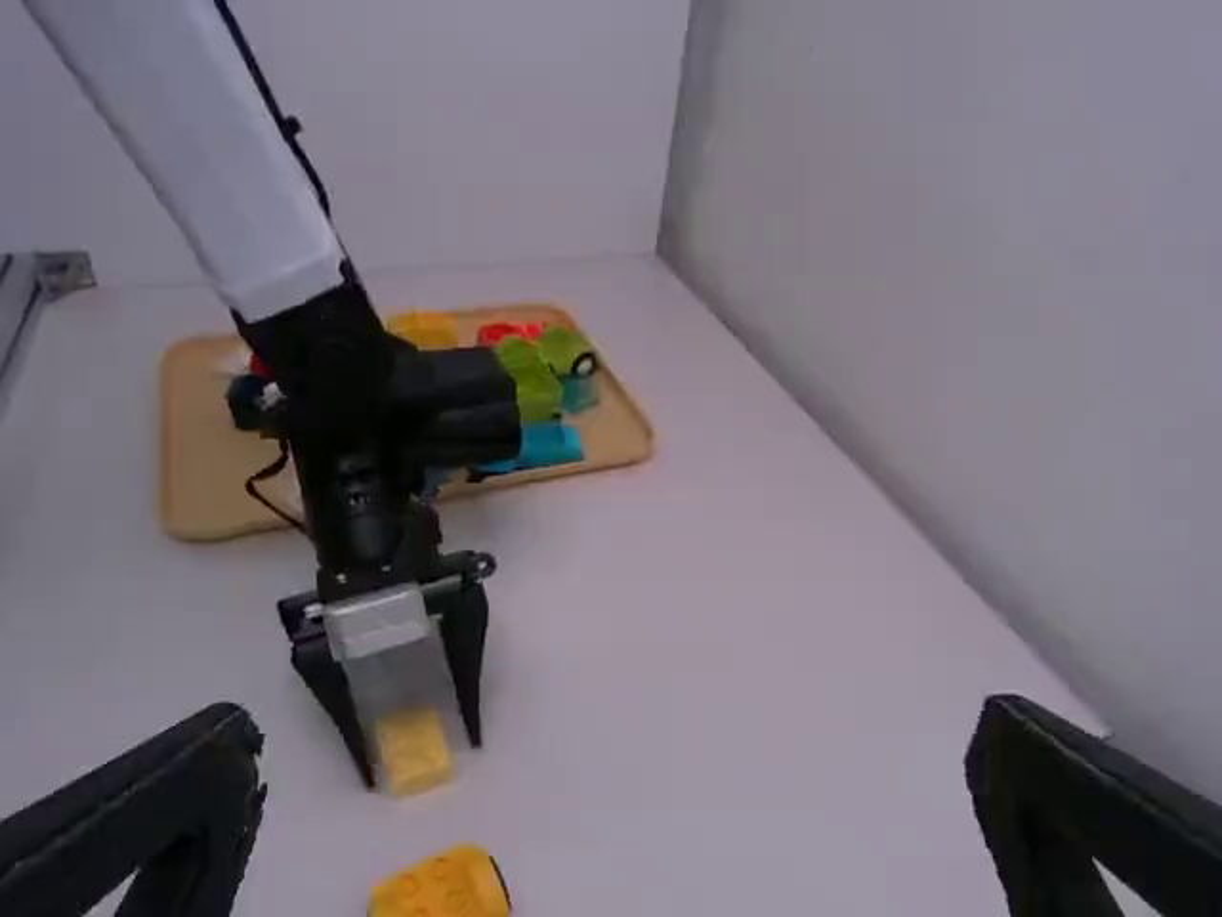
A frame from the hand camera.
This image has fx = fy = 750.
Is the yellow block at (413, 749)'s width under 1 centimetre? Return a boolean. false
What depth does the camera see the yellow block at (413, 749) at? 39.2 centimetres, roughly.
